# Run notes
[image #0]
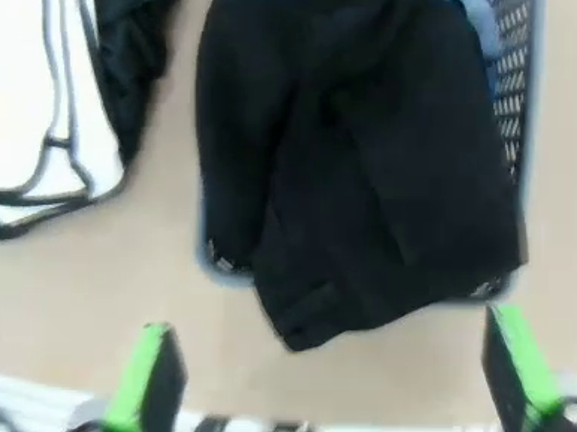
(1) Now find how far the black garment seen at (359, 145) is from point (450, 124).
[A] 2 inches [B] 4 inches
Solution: A
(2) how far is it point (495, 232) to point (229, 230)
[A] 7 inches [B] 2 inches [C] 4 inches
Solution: A
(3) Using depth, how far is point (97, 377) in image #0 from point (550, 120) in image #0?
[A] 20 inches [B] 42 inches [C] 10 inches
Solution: A
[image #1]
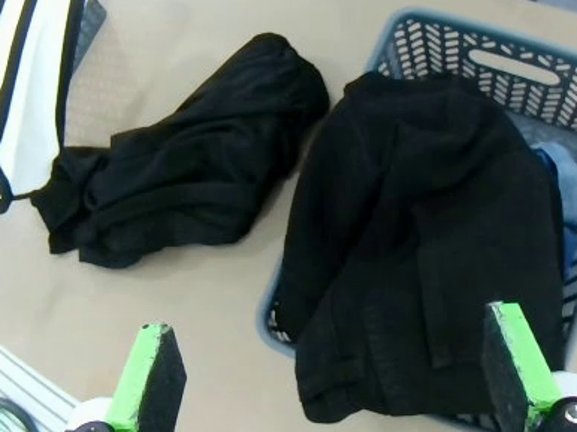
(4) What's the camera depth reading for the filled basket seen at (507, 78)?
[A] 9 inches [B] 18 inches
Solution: B
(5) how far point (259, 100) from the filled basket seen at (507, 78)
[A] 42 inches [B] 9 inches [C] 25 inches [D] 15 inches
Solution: B
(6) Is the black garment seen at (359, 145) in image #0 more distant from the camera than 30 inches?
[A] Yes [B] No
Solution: B
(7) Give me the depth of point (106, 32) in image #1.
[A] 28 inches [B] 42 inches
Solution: A
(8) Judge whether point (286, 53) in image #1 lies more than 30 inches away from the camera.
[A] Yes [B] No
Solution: B
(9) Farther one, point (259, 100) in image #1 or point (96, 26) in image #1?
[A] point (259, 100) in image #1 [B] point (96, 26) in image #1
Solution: B
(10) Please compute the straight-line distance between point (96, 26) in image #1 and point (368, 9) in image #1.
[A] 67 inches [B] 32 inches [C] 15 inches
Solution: C
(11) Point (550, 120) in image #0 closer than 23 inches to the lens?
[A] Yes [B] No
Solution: A
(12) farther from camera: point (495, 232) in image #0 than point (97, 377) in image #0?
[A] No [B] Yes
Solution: A
